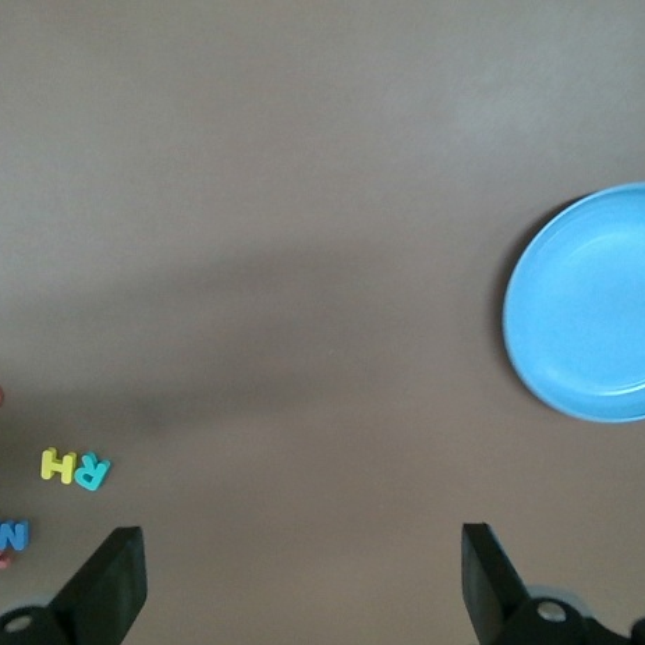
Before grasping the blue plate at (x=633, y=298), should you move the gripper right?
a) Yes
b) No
a
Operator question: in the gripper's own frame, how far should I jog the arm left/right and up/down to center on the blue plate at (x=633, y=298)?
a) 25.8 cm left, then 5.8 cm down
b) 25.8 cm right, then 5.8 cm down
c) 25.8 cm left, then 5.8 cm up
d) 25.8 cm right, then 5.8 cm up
d
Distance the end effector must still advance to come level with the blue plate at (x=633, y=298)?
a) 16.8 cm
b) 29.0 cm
b
